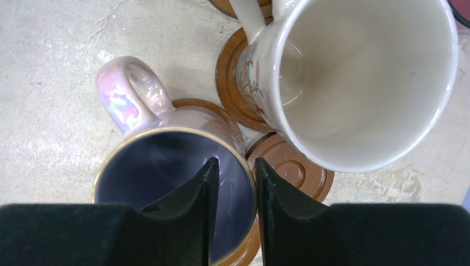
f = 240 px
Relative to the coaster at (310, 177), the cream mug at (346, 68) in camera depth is closer.
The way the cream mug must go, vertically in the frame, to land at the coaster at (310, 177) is down.
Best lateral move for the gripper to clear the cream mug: left.
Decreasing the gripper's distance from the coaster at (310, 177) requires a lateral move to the right.
